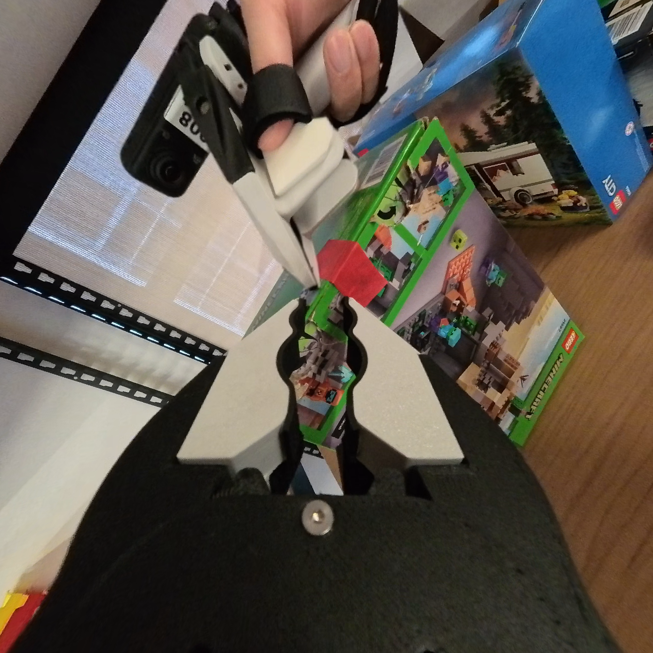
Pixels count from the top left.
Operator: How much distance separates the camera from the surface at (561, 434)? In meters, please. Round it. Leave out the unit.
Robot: 0.25
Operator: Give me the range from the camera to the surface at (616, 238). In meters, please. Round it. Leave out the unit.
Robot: 0.29
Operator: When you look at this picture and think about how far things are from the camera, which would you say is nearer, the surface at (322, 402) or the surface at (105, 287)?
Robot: surface at (322, 402)
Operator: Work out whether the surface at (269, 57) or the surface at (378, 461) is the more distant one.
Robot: surface at (269, 57)
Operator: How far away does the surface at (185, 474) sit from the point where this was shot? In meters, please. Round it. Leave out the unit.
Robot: 0.06
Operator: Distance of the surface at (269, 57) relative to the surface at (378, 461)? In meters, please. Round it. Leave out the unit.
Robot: 0.18
